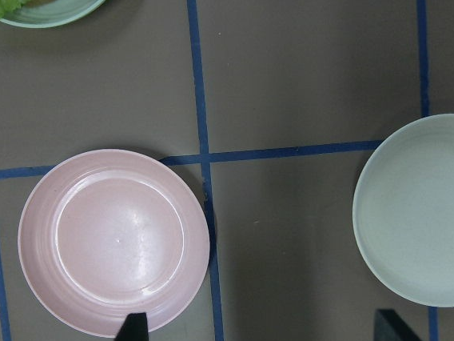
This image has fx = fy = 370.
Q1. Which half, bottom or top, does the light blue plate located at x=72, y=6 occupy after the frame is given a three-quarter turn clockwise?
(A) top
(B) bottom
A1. B

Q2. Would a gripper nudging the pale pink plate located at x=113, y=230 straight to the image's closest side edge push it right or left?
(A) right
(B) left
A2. B

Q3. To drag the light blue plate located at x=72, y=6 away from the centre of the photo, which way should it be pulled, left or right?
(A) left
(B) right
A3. A

